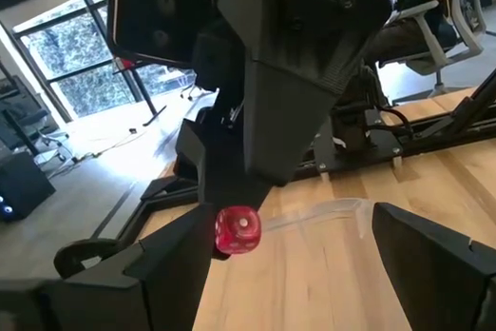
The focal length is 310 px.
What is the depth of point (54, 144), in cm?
379.2
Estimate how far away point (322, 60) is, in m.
0.099
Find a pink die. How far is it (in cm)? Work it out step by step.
Pixel: (237, 223)
Edge pixels: (238, 206), (238, 253)
Size in the image = 253 - 206 = 47 px
True size ≈ 1.7 cm
Distance = focal length × true size / size in the image = 310 × 1.7 / 47 = 11.2 cm
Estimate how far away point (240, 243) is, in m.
0.110
